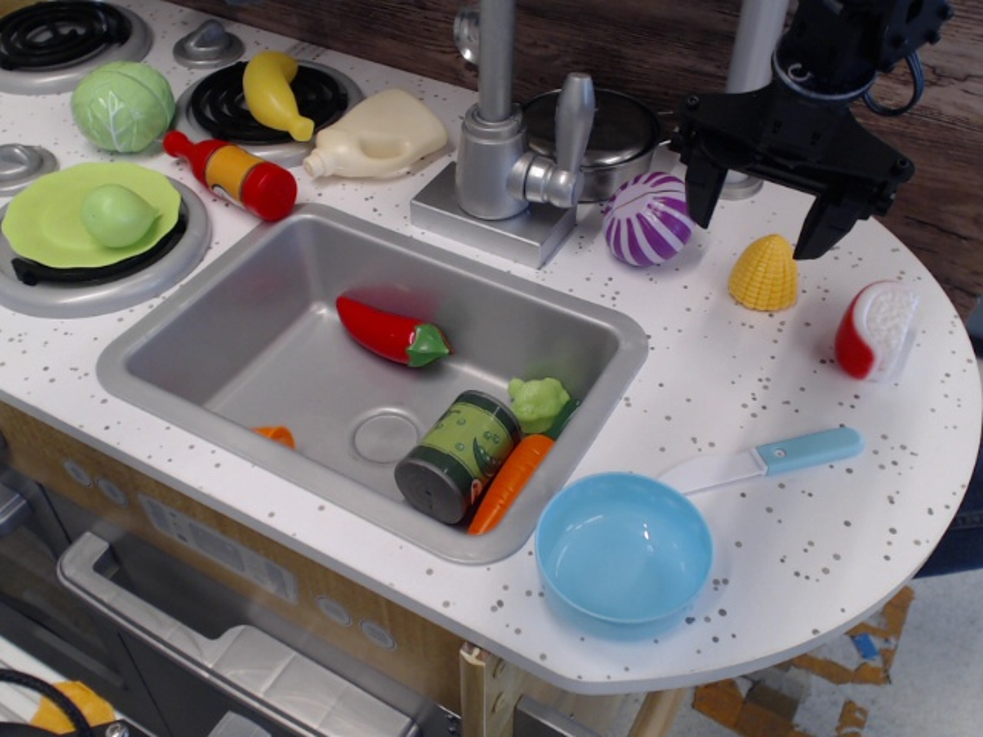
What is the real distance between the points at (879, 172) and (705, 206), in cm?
8.0
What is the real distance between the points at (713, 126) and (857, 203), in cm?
7.1
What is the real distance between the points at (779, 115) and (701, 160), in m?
0.044
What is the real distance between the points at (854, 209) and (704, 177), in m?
0.067
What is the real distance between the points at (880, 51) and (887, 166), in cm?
7.5
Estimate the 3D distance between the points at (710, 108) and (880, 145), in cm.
7.4
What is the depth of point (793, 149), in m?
0.397
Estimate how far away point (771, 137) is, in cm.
39.5
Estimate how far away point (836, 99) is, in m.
0.356
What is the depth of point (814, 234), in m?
0.433
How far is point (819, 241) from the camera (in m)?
0.437
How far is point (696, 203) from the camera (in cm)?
44.6
